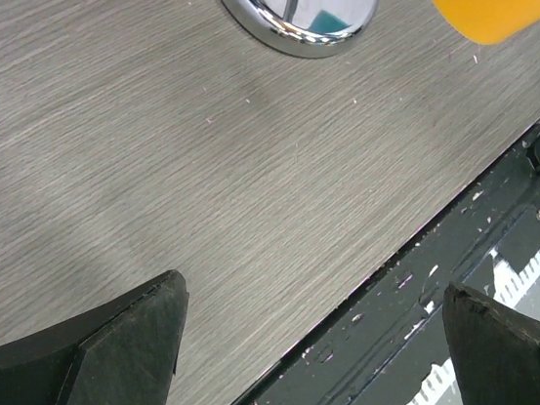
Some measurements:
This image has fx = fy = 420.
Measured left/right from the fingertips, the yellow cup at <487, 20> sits 6.8 centimeters right.
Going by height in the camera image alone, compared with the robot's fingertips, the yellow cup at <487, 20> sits higher.
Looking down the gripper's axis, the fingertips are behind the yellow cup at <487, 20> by 9.0 centimeters.
